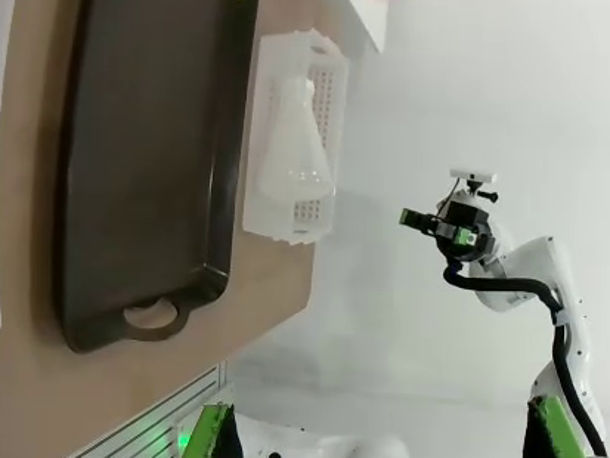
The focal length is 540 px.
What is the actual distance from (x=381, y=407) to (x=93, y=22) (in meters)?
1.548

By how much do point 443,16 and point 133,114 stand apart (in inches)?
51.84

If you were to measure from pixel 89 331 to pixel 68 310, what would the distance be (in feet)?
0.159

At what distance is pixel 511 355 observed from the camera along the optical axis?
157.0 centimetres

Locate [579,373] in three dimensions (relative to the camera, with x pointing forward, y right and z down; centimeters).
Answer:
(75.2, 43.4, 22.9)

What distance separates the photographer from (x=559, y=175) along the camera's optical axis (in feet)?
4.875

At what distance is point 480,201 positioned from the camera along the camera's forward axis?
2.785 ft

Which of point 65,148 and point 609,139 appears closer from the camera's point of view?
point 65,148

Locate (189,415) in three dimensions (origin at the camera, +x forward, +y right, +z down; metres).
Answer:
(0.905, -0.212, 0.330)

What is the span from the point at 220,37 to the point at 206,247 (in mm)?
245

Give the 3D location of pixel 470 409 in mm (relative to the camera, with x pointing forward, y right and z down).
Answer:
(1611, 530, 589)

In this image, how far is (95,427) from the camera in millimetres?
435

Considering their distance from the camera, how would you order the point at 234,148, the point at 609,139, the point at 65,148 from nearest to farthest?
the point at 65,148, the point at 234,148, the point at 609,139

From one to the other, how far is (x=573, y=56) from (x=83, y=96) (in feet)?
4.916

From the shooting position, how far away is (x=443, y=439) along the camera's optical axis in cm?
163.5

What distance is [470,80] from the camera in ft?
4.973

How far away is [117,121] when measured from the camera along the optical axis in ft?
1.434

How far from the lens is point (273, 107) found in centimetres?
67.7

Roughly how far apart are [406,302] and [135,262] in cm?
125.4

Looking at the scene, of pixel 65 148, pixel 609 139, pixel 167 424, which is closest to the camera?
pixel 65 148

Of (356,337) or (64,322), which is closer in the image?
(64,322)

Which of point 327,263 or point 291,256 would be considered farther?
point 327,263

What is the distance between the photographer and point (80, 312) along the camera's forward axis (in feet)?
1.347
